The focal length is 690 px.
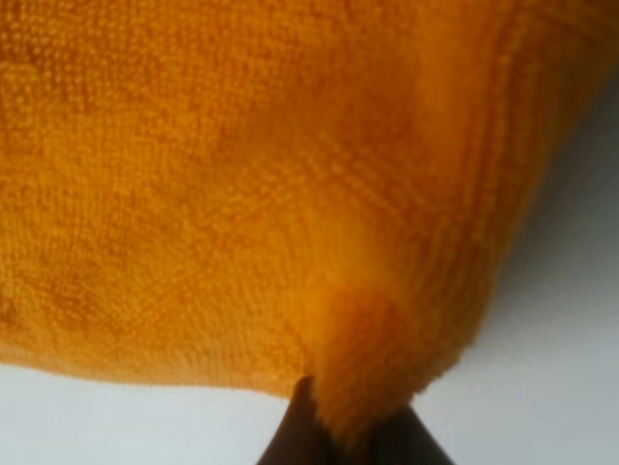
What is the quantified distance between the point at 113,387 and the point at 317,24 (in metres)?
0.097

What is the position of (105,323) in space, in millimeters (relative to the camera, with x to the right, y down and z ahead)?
(-36, 16, 124)

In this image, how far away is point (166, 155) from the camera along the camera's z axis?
10.9cm

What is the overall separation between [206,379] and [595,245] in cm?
7.0

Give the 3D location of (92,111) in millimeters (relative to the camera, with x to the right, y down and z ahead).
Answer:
(-33, -19, 107)

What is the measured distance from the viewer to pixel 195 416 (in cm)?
15.3

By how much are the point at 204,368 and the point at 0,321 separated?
0.038 meters

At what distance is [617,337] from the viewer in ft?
0.381

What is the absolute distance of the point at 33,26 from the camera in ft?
0.334

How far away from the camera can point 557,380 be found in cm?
12.3

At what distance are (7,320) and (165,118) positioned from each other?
0.051 meters

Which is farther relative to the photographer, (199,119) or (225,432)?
(225,432)

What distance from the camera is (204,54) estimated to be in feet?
0.329

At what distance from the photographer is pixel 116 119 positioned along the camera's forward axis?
0.107m

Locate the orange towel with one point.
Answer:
[230, 154]

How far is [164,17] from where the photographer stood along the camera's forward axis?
0.099 metres

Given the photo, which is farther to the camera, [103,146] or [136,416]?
[136,416]
